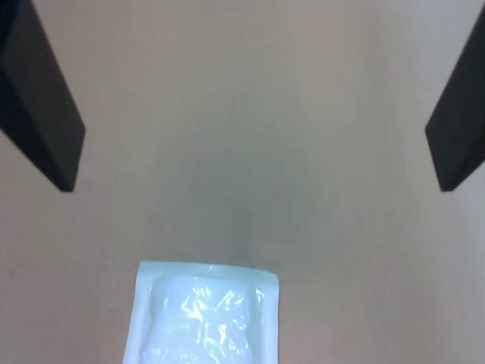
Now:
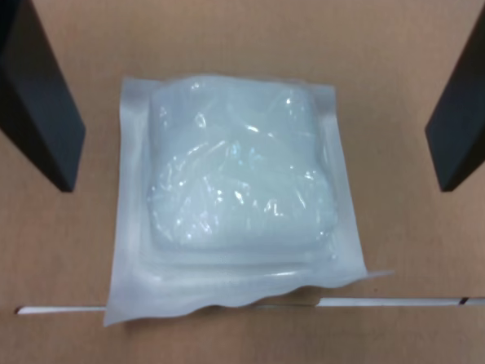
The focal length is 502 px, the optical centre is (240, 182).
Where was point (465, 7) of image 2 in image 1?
[378, 196]
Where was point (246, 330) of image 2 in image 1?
out of view
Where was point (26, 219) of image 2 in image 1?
[67, 360]
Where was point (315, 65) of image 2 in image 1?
[263, 245]
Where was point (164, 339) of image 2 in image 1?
out of view
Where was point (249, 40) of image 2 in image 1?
[220, 226]
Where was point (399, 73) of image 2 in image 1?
[321, 251]
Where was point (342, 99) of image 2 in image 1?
[279, 271]
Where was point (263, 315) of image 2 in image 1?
out of view
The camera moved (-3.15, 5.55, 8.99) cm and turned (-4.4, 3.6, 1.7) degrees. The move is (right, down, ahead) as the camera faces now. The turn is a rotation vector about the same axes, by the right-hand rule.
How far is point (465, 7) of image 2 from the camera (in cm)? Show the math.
In image 1: (378, 196)
Lens distortion: small
Without the rotation = (378, 196) rotated by (4.4, -3.6, -1.7) degrees = (345, 154)
Parallax in y = 154 − 7 = 147 px
Pixels from centre = 154 − 182 = -28 px
Depth = (focal length × move down − pixels from centre × move ahead) ÷ parallax = (502 × 5.55 − (-28) × 8.99) ÷ 147 = (2786.1 − (-251.72)) ÷ 147 = 3037.82 ÷ 147 = 20.7 cm
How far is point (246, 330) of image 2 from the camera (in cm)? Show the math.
In image 1: out of view, so can't triangulate
Estimated depth ≈ 13.6 cm
